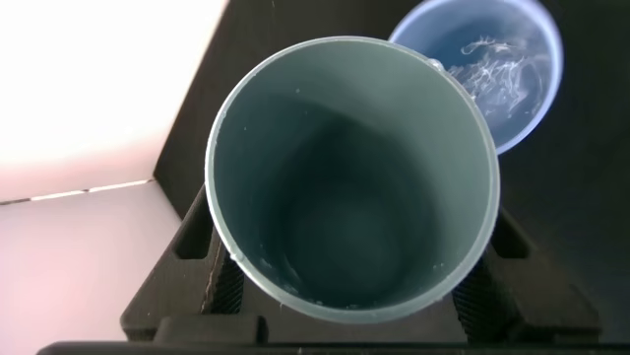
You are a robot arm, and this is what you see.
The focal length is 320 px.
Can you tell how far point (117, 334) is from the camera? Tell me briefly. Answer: Depth: 35.6cm.
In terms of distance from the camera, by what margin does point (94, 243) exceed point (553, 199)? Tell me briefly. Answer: I'd say 19.5cm.
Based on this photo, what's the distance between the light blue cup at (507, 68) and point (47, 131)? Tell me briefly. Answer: It's about 46.6cm.
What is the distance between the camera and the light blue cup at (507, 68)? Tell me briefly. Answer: The camera is 21.5cm from the light blue cup at (507, 68).
